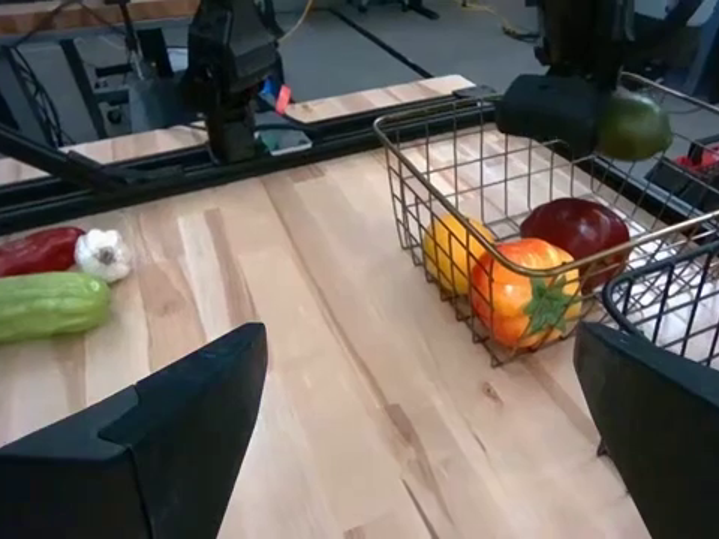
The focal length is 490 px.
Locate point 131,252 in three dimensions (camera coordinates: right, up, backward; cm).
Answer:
(-21.8, 1.7, -48.0)

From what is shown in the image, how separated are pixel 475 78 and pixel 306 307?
2.95 m

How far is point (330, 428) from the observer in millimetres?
323

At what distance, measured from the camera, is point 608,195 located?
513 millimetres

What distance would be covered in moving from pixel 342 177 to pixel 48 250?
11.72 inches

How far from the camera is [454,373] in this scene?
0.35 metres

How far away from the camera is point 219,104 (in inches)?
20.30

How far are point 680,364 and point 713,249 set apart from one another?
23.0 centimetres

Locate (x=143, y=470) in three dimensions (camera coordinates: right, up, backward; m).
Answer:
(-0.027, -0.025, -0.063)

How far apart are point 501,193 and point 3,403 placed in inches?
18.66

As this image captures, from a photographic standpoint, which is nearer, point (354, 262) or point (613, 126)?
point (613, 126)

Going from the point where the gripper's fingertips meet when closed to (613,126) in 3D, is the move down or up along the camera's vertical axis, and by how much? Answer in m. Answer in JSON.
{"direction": "up", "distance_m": 0.130}

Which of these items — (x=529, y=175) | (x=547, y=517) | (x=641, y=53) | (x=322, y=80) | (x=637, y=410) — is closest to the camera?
(x=637, y=410)

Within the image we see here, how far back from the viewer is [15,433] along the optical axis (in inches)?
13.17

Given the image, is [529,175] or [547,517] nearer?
[547,517]

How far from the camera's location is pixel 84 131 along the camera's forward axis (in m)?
2.36

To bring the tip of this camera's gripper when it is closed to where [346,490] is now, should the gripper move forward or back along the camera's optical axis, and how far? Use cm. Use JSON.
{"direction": "forward", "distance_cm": 18.3}

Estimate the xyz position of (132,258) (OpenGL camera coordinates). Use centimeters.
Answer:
(-21.3, 1.1, -47.4)

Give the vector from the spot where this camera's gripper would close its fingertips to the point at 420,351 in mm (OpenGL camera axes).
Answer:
(29, -44, -260)

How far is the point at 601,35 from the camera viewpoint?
12.83 inches

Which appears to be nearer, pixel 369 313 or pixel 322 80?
pixel 369 313

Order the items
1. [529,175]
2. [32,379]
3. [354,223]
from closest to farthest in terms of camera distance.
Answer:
[32,379] < [354,223] < [529,175]

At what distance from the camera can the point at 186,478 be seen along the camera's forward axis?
0.07 metres

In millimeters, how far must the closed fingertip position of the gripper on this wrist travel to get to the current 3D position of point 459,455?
223

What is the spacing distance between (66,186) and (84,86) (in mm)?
2061

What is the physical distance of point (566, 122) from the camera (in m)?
0.32

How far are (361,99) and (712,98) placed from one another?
296.1 centimetres
